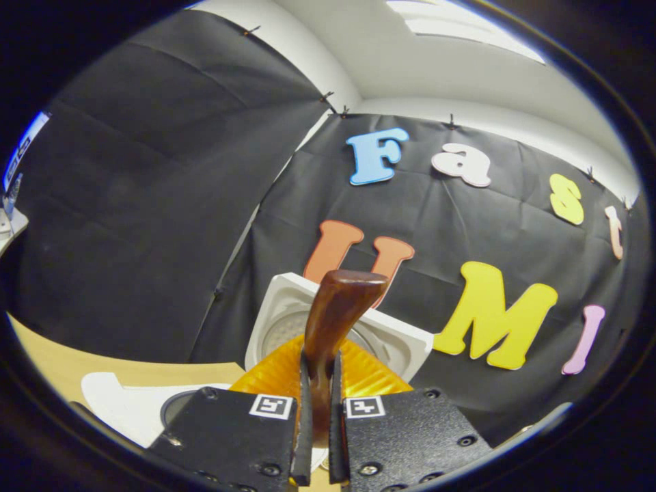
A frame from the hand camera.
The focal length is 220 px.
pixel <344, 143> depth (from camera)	0.776 meters.
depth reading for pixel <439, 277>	0.562 meters.
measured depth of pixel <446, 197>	0.636 meters.
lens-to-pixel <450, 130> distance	0.724 meters.
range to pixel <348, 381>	0.086 meters.
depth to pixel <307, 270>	0.622 meters.
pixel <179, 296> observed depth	0.598 meters.
